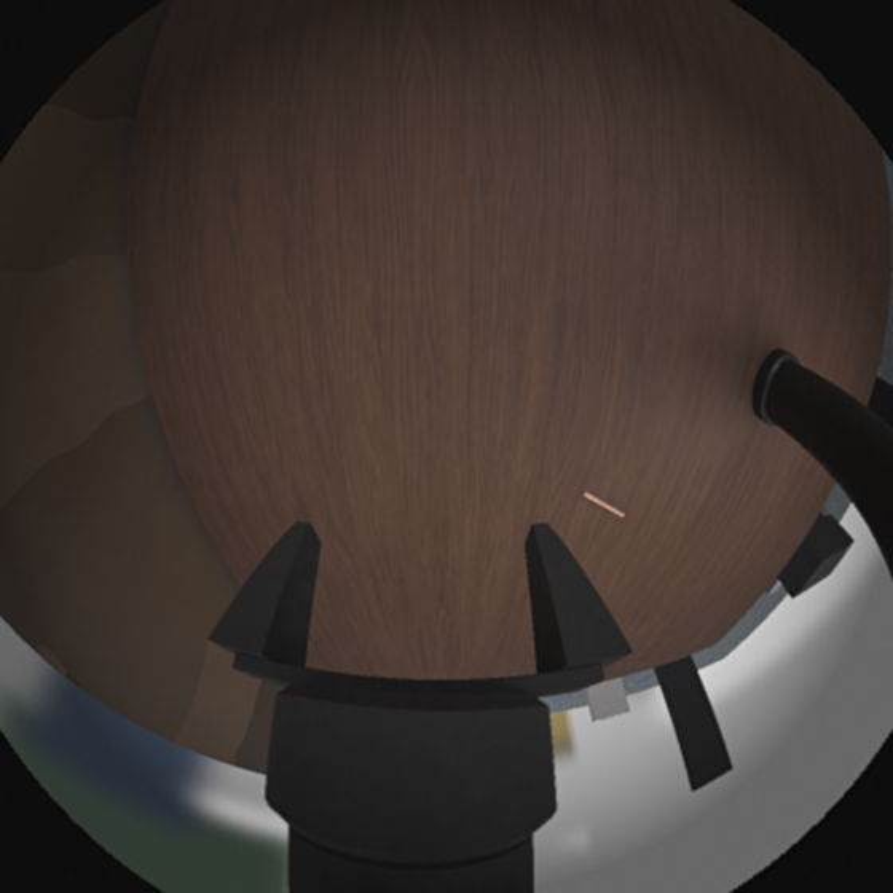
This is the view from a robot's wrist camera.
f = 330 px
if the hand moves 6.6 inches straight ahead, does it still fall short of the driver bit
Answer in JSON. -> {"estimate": false}
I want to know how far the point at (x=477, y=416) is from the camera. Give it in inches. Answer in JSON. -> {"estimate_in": 10.4}
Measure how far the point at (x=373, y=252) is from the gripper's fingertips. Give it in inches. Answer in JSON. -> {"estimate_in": 7.6}
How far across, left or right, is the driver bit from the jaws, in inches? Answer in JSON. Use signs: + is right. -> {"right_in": 6.8}
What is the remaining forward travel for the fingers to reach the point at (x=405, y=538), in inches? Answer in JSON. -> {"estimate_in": 4.6}
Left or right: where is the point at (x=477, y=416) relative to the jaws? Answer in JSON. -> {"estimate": "right"}
